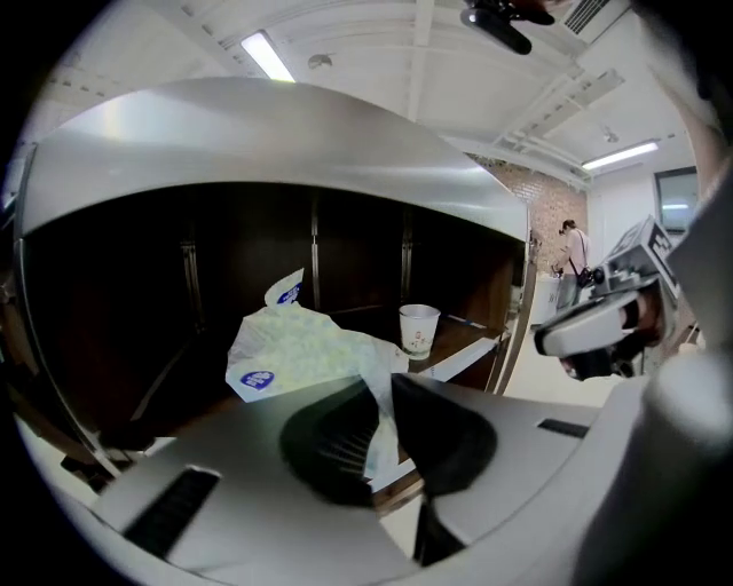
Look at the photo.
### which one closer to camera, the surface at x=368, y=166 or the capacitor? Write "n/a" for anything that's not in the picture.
n/a

### How do the surface at x=517, y=260 and the paper cup compare, which is closer to the camera? Write "n/a" for anything that's not in the picture.
That's the paper cup.

